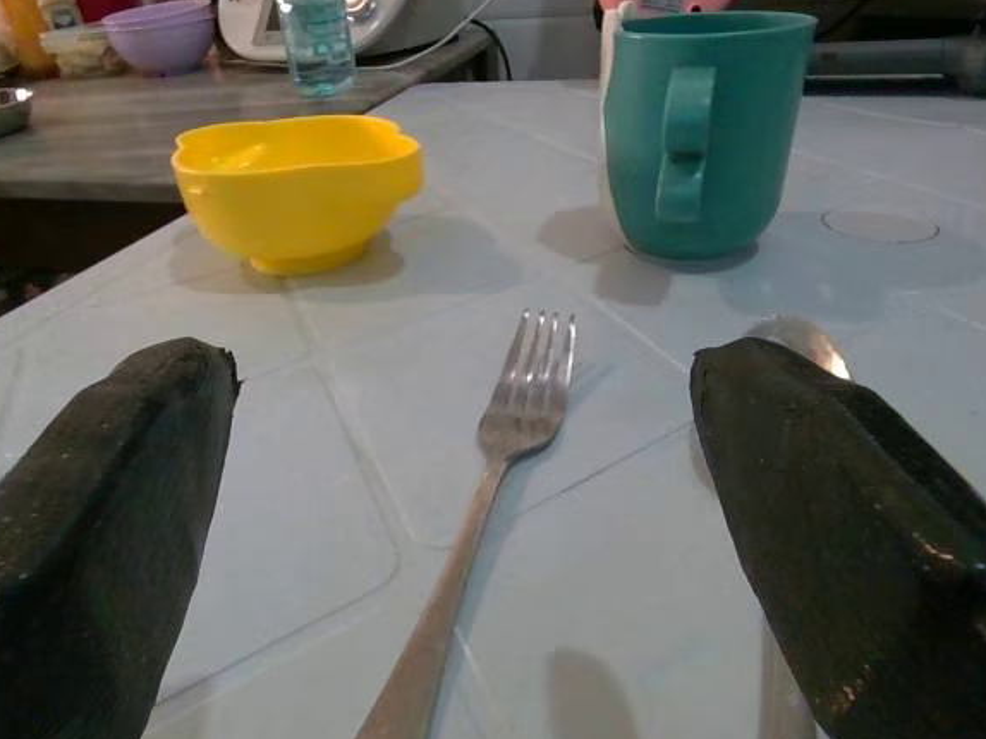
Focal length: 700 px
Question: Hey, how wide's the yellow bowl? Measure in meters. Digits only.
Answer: 0.103

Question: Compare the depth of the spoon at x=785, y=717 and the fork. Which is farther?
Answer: fork

